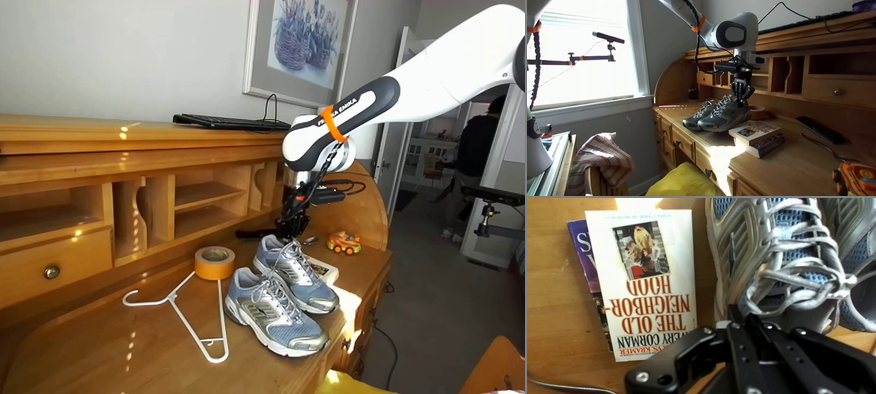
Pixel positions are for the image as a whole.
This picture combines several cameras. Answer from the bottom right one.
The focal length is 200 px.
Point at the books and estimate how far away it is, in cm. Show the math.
Location: (647, 288)
Endpoints: (600, 286), (694, 281)
Span in pixels = sqrt((694 - 600)^2 + (286 - 281)^2) = 94 px
Real span: about 10.4 cm
Depth = focal length * real span / span in pixels = 200 * 10.4 / 94 = 22.1 cm
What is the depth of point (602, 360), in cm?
30.5
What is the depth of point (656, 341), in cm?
25.2
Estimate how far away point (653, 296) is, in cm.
23.2
